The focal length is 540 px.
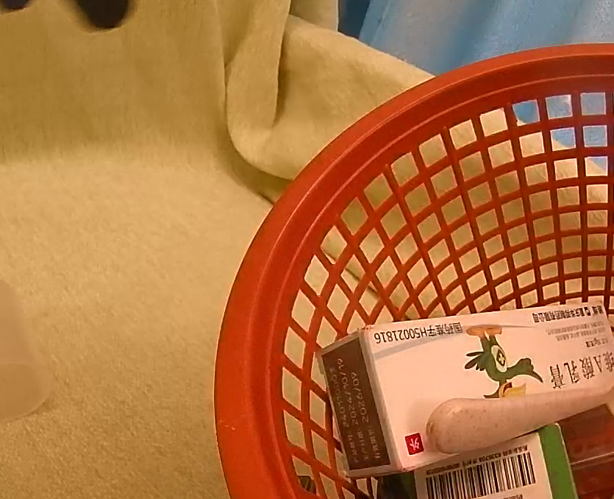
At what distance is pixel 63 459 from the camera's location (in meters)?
0.21

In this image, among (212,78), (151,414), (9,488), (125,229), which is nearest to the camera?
(9,488)

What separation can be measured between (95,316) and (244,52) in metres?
0.37

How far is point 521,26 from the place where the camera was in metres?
0.69

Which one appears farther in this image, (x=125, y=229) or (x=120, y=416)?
(x=125, y=229)

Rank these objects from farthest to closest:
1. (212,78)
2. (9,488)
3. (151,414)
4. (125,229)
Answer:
(212,78) > (125,229) > (151,414) > (9,488)

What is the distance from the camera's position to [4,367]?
0.25 meters

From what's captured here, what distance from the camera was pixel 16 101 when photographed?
44.9 centimetres

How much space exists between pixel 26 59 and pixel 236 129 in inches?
9.68

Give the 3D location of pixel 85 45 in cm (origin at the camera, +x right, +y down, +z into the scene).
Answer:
(-19.8, -19.8, 46.5)

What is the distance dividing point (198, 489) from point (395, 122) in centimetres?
17.2

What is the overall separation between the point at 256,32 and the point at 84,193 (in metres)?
0.26

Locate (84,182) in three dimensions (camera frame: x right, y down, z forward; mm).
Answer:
(-193, -66, 462)

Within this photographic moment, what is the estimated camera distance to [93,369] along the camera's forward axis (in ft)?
0.88

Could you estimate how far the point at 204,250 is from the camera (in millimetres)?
425

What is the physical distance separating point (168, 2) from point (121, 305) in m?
0.32

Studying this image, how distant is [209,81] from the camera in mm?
563

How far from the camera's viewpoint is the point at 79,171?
480 millimetres

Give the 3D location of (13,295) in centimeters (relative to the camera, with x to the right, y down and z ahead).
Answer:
(-17.3, 2.0, 29.8)

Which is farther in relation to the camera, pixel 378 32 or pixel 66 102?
pixel 378 32

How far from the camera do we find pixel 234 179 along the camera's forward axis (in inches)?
23.19

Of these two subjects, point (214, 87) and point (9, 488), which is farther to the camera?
point (214, 87)

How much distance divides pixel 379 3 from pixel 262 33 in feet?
0.70
